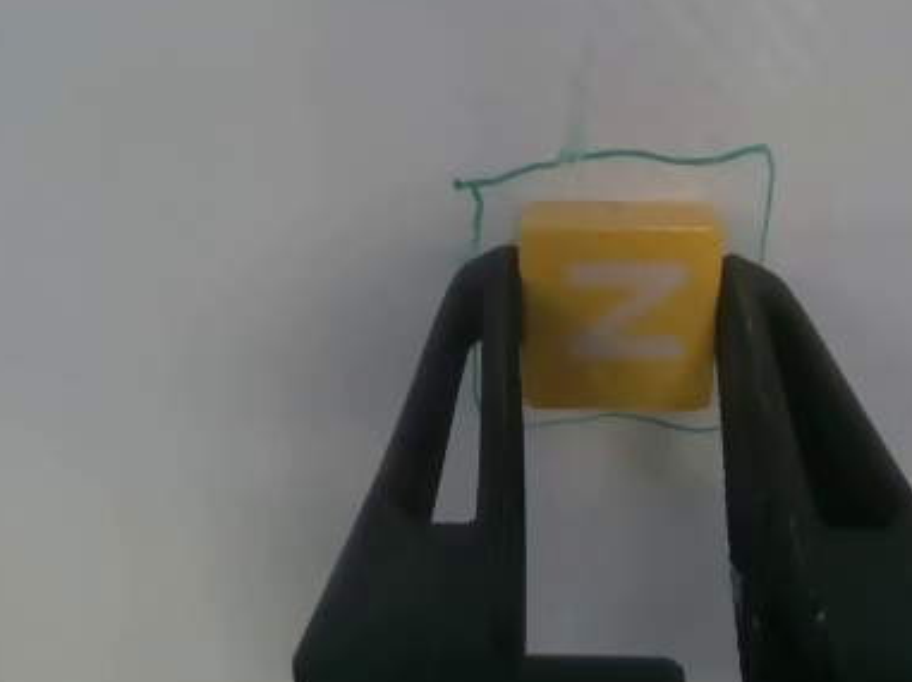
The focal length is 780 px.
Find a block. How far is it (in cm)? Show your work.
Position in the image: (616, 257)
Opposite edges: (622, 202), (622, 408)
Span in pixels = 408 - 202 = 206 px
Physical span ≈ 3.3 cm
Depth = focal length · physical span / span in pixels = 780 · 3.3 / 206 = 12.5 cm
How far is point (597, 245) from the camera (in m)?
0.115
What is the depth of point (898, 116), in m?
0.120
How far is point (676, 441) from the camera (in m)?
0.144
